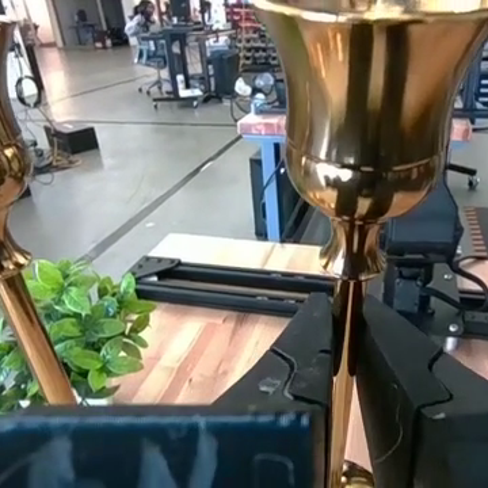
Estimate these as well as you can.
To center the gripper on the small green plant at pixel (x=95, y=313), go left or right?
left
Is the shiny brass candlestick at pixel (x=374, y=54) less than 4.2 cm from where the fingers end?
no
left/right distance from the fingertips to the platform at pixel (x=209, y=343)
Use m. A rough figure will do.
0.12 left
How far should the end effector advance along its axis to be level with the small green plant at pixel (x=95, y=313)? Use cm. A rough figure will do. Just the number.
22
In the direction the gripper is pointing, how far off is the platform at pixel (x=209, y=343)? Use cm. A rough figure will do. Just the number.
35
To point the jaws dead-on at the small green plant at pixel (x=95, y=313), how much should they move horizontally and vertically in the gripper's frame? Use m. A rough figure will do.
0.18 left and 0.12 down
